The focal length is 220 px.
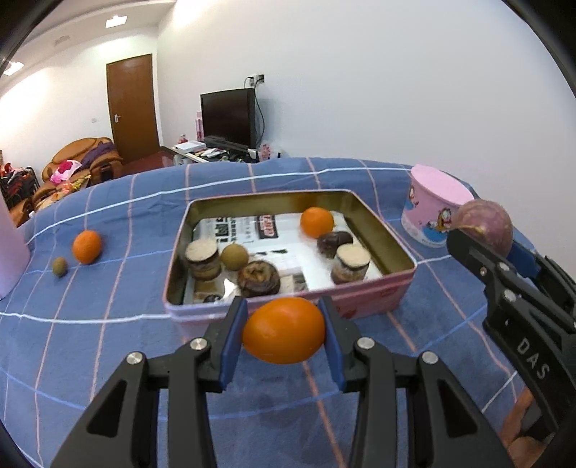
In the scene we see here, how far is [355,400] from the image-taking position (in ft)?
0.392

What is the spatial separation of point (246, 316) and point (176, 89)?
342.0 cm

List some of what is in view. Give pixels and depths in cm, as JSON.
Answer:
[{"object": "open pink tin", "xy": [360, 304], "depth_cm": 15.9}, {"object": "blue checked cloth", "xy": [118, 346], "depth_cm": 13.8}, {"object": "pink cartoon cup", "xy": [433, 209], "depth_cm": 22.4}, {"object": "small brown round fruit", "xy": [234, 256], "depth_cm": 20.5}]

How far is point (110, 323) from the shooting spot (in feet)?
0.504

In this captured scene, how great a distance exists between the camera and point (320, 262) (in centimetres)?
22.7

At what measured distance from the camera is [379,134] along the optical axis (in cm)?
89.3

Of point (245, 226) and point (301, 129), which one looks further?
point (301, 129)

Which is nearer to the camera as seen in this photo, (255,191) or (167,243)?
(167,243)

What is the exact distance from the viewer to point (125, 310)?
168mm

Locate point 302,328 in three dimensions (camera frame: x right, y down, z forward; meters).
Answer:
(0.009, 0.037, 0.093)

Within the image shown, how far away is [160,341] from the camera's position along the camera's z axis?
151 millimetres

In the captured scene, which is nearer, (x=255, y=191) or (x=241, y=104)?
(x=255, y=191)

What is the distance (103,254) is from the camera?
22.6 cm

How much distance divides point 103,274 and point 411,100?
1.146 m

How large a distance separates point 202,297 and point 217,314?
6.0 centimetres

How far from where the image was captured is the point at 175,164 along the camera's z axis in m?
2.137

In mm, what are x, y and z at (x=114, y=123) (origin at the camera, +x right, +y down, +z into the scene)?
(-2947, -2166, 2580)

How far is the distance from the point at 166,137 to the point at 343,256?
13.578 feet
